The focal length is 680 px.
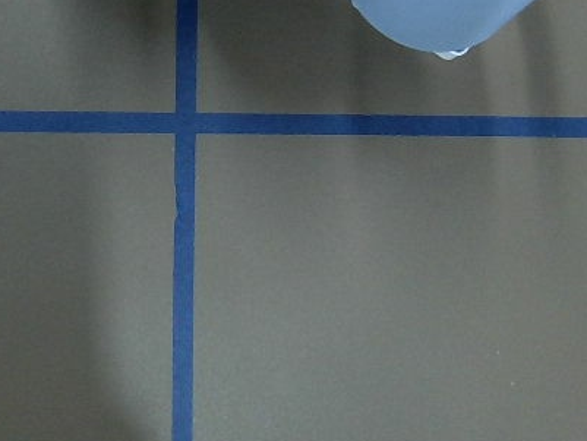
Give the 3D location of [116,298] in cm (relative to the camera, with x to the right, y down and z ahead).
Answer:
(-8.5, 3.7, 32.4)

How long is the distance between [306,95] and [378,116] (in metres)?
0.037

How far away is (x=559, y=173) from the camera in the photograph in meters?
0.345

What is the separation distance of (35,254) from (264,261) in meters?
0.110

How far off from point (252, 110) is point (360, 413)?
15.8 centimetres

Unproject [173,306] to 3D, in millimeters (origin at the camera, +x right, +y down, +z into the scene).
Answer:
(-58, 42, 328)

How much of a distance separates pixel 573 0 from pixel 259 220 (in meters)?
0.189

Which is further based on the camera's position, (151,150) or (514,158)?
(514,158)

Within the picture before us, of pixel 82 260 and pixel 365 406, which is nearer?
pixel 82 260

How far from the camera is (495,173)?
34.1 cm

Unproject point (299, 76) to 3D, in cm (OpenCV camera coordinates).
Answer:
(0.3, -7.0, 32.6)

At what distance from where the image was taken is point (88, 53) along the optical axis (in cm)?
31.2

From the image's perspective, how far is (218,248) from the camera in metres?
0.328

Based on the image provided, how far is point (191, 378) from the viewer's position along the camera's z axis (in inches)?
13.06

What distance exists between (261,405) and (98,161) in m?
0.142

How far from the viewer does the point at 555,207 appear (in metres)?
0.346

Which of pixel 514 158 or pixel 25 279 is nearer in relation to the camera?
pixel 25 279

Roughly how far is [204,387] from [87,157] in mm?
125

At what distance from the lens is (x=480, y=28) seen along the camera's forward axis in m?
0.246

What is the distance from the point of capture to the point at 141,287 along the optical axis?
325mm

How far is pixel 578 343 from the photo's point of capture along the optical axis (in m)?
0.354
